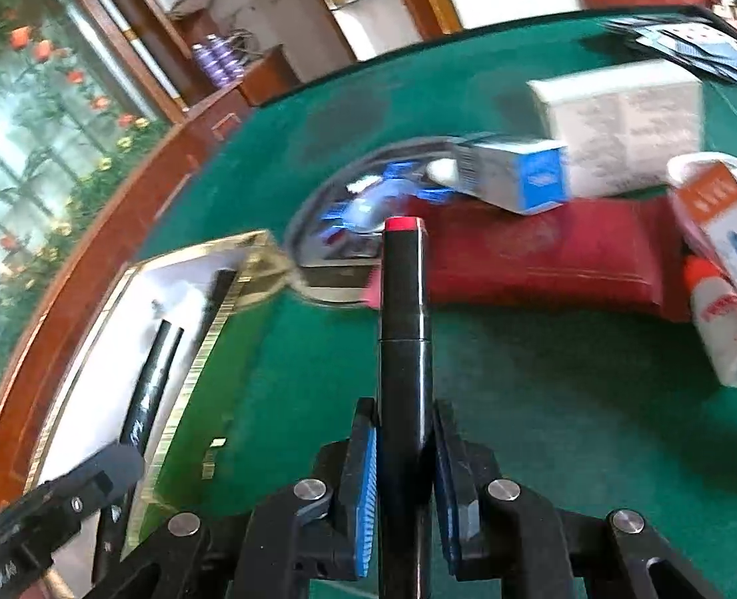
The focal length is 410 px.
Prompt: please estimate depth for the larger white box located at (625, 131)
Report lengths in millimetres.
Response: 187 millimetres

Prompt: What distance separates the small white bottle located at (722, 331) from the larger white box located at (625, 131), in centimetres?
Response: 12.7 centimetres

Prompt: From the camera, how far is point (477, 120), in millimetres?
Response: 354 millimetres

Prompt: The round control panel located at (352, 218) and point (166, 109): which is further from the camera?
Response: point (166, 109)

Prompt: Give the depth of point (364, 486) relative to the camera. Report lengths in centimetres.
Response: 8.3 centimetres

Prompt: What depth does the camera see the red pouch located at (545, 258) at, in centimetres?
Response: 19.7 centimetres

